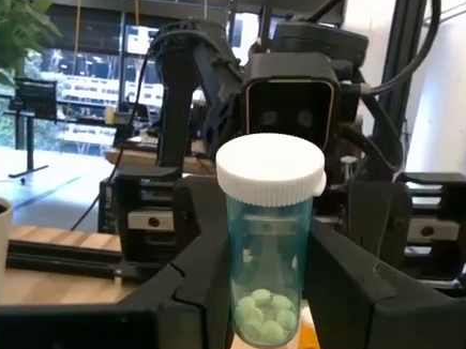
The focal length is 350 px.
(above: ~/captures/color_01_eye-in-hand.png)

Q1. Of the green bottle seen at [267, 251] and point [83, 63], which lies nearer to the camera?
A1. the green bottle seen at [267, 251]

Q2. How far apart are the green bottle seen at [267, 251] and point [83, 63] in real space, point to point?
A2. around 4.379 m

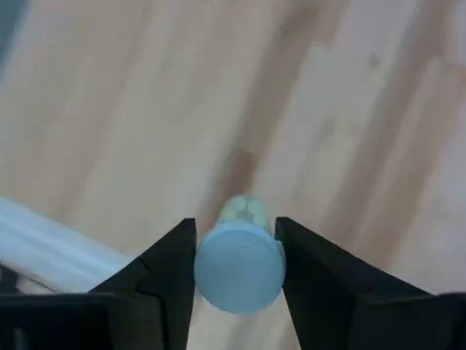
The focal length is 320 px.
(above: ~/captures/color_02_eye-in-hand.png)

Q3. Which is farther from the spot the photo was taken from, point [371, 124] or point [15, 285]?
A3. point [371, 124]

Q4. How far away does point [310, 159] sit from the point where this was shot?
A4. around 0.367 m

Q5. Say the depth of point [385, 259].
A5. around 0.358 m

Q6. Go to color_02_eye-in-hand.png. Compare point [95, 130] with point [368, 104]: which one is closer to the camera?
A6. point [95, 130]

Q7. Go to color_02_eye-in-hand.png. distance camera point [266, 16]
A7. around 0.379 m

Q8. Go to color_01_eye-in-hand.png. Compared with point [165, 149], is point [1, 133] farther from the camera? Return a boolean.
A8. true

